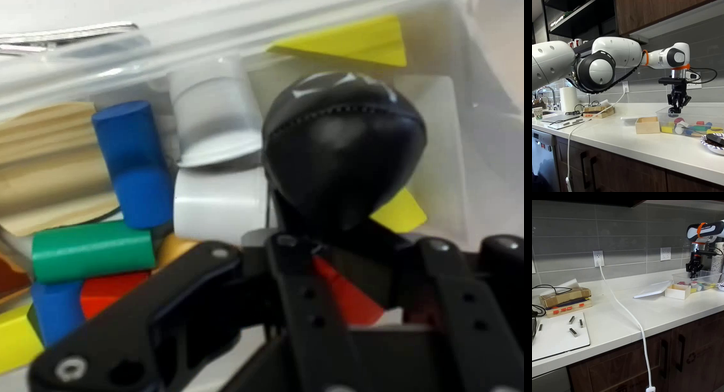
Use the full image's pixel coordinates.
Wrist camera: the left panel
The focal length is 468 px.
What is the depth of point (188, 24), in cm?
23.5
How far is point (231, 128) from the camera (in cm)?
21.0
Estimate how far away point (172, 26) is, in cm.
23.4
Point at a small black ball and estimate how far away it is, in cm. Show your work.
Pixel: (344, 149)
Edge pixels: (277, 194), (399, 92)
Span in the image = sqrt((399 - 277)^2 + (194 - 92)^2) = 159 px
Physical span: about 4.6 cm
Depth = focal length * physical span / span in the image = 468 * 4.6 / 159 = 13.5 cm
